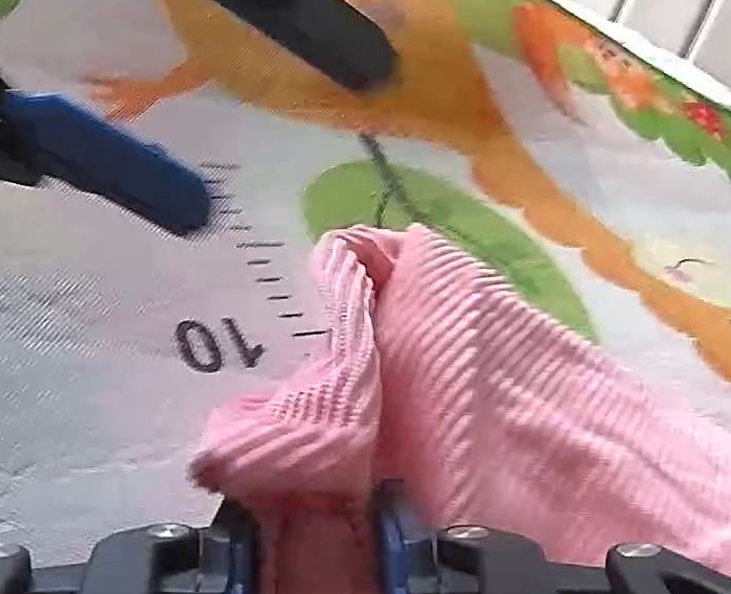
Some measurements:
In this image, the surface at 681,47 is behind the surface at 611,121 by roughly 958 mm.
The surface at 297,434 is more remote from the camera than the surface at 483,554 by 23 mm.
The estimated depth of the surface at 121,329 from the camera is 228 mm.
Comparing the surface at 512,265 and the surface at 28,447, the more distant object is the surface at 512,265.
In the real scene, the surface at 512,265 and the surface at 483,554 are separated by 279 mm, point to point.
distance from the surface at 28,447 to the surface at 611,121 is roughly 455 mm
